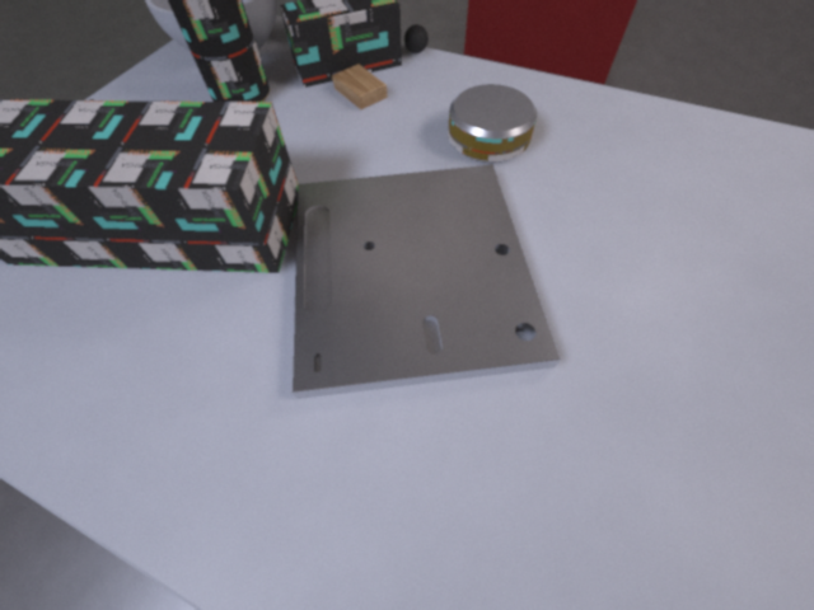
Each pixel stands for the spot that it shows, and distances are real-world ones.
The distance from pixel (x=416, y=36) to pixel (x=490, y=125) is 202 millimetres.
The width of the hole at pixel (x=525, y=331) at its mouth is 15 millimetres.
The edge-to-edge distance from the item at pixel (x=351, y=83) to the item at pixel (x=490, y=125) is 88 millimetres.
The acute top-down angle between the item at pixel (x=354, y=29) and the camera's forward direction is 71 deg.
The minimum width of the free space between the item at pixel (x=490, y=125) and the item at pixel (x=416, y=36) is 131 millimetres.
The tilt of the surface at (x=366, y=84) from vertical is 89 deg.
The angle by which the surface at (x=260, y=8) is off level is 85 deg.
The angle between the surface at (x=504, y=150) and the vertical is 0 deg.
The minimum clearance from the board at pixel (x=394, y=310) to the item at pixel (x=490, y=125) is 15 millimetres.
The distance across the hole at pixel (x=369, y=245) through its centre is 10 millimetres.
